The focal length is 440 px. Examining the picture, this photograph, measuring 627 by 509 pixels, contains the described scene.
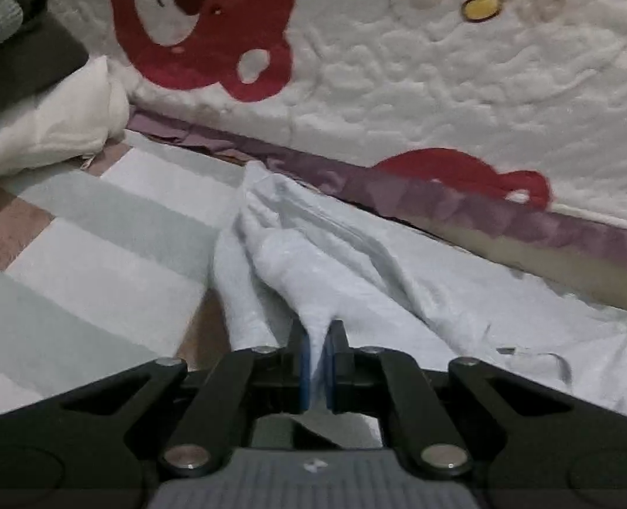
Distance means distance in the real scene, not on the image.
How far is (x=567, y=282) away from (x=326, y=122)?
0.350 m

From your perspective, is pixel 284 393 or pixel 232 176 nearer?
pixel 284 393

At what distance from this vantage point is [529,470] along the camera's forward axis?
0.184 feet

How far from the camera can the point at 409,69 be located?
0.376 meters

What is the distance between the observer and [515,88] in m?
0.361

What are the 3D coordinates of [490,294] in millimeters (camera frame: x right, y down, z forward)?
(177, 41, 413)

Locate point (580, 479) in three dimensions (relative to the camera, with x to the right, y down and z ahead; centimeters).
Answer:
(4.1, 3.6, 5.2)

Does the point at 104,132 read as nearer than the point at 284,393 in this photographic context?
No

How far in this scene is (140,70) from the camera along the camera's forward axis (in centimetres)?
42.4

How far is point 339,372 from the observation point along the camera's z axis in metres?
0.104

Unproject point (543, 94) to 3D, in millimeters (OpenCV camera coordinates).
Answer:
(220, -149, 357)

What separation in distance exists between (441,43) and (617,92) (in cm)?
19.0

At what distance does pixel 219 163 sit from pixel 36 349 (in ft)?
0.888

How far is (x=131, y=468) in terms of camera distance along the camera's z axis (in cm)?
5.7

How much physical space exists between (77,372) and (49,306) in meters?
0.052

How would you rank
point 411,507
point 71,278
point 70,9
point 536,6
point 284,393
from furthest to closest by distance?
point 70,9, point 536,6, point 71,278, point 284,393, point 411,507

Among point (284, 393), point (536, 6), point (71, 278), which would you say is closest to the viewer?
point (284, 393)

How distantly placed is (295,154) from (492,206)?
216 millimetres

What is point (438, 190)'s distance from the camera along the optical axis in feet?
1.437

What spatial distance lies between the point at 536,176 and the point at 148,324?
0.387 m

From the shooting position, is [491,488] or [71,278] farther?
[71,278]

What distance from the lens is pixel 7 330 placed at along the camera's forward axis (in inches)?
8.76

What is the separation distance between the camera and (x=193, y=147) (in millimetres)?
439
